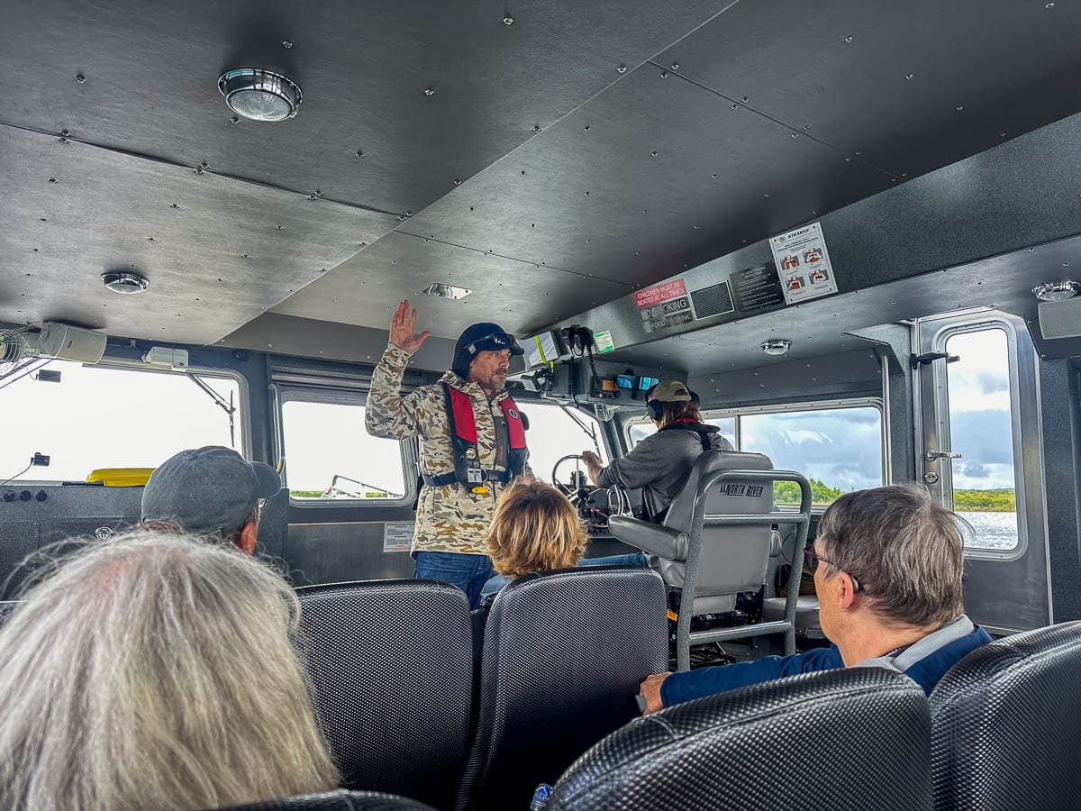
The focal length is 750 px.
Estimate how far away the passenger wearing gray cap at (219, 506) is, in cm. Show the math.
Opposite edges: (144, 486), (260, 517)
True span: about 27.7 cm
Apparent span = sqrt((260 - 144)^2 + (517 - 486)^2) = 120 px
Depth = focal length * true span / apparent span = 750 * 27.7 / 120 = 173.1 cm
